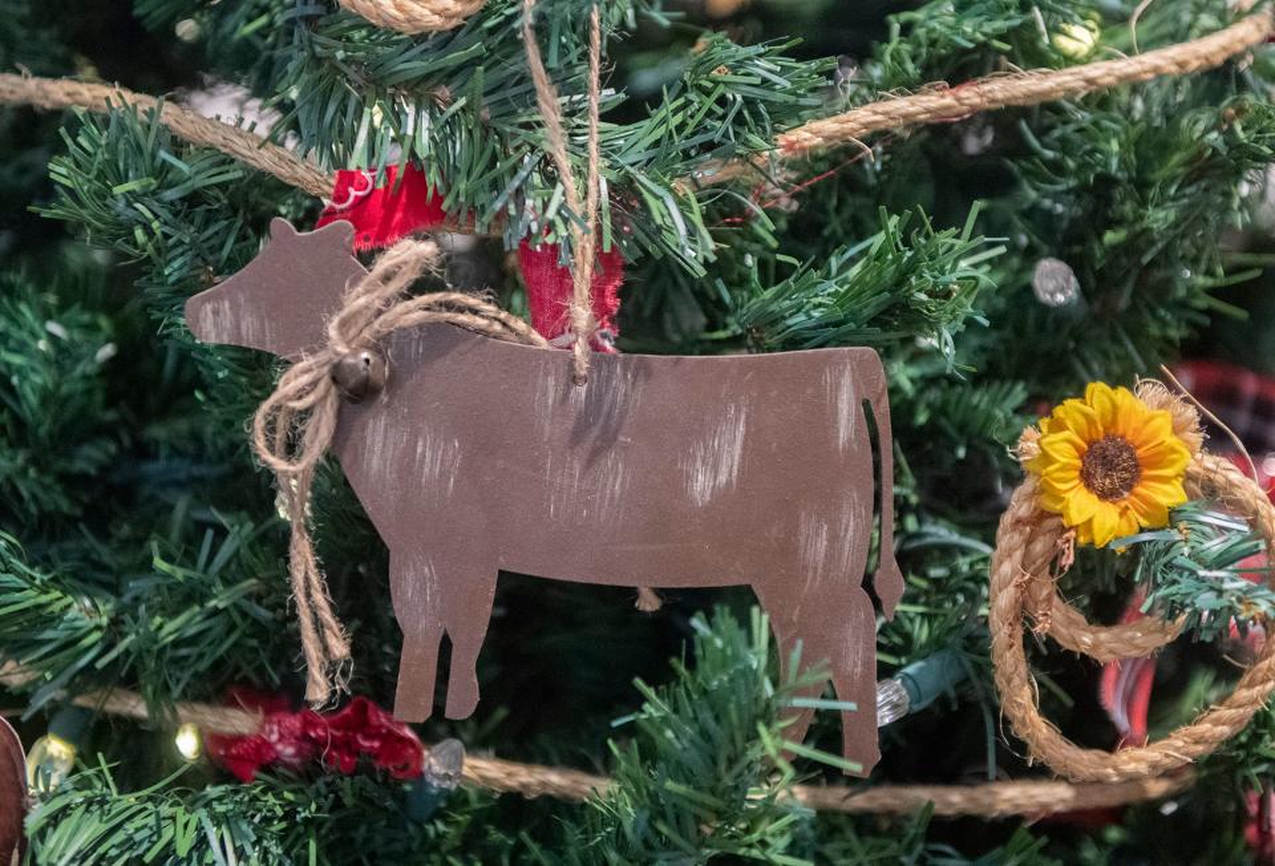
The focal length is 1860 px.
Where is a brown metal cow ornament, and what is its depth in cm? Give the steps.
Position in the image: (595, 476)
Opposite edges: (191, 327), (893, 561)
Apparent size = √((893 − 191)² + (561 − 327)²) = 740 px
Physical size ≈ 13.0 cm
Distance = focal length × physical size / apparent size = 1860 × 13.0 / 740 = 32.7 cm
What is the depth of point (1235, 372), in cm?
40.6
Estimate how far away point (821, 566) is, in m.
0.327
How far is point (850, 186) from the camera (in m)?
0.387
